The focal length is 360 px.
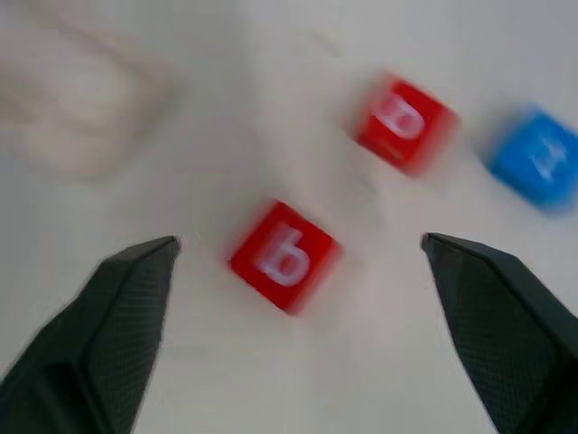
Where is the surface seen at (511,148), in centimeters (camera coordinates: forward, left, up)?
(14.1, -9.1, 2.7)

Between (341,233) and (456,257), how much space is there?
5.8 cm

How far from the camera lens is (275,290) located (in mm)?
128

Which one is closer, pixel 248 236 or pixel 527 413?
pixel 527 413

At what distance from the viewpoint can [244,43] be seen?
0.543 ft

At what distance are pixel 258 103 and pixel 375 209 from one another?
6.9cm

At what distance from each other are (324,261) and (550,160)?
0.322 feet

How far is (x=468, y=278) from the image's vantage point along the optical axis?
3.18 inches

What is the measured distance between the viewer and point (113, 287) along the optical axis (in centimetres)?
6.8

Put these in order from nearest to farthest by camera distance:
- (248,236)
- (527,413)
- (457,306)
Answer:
(527,413) < (457,306) < (248,236)

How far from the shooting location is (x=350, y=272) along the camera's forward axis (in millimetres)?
137

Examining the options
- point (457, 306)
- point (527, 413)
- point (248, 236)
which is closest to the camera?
point (527, 413)

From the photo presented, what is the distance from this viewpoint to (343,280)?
136 millimetres

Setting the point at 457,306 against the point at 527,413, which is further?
the point at 457,306

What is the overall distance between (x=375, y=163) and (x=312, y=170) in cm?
2.6

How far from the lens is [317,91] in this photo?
157mm

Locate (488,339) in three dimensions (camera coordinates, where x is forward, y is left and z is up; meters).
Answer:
(0.074, -0.043, -0.026)

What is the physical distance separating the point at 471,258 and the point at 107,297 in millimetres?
76

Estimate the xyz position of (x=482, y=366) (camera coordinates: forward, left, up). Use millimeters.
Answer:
(75, -42, -32)

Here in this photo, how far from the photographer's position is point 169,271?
0.099 meters

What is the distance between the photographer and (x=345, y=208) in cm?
14.3

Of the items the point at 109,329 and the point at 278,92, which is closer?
the point at 109,329

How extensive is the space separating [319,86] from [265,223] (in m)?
0.068
